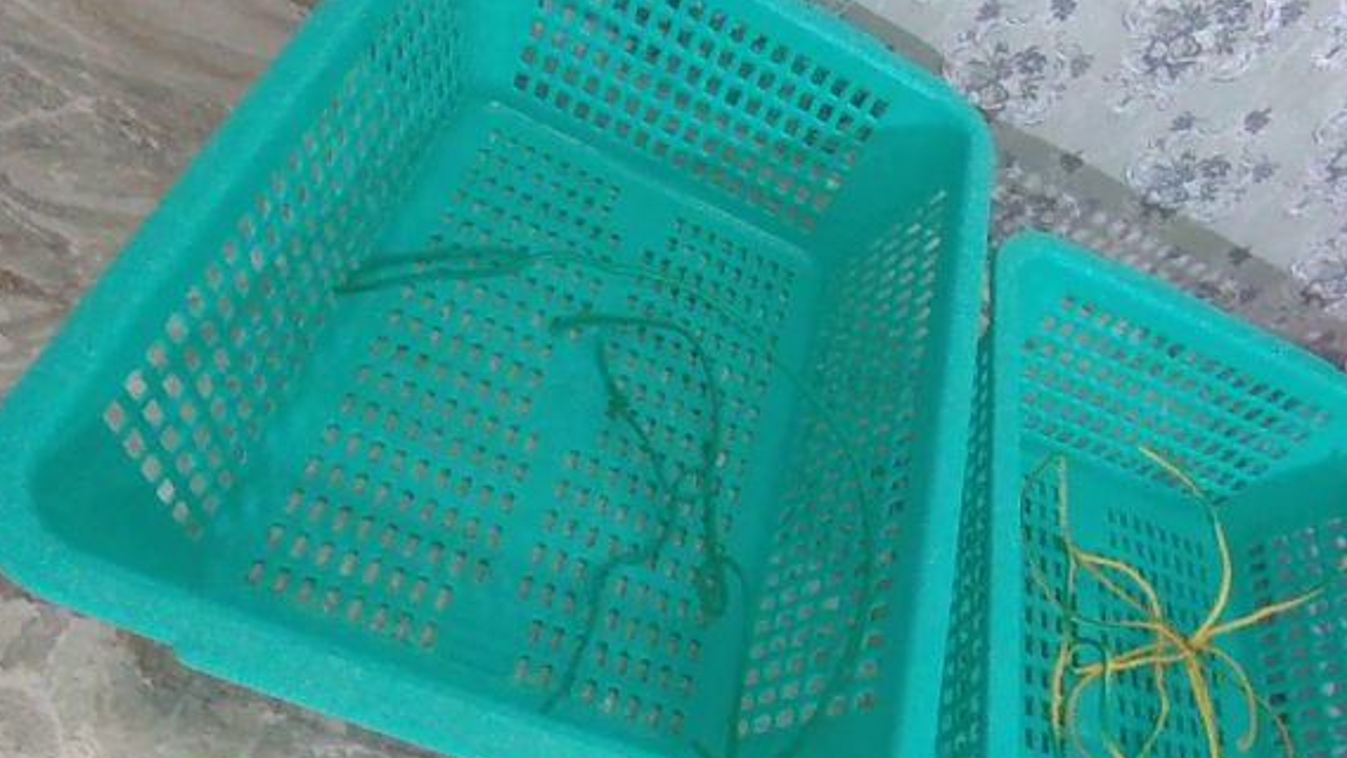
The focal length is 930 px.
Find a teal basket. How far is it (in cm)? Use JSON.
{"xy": [379, 498], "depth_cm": 35.4}
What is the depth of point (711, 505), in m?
0.402
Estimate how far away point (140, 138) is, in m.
0.382
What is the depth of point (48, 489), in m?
0.222
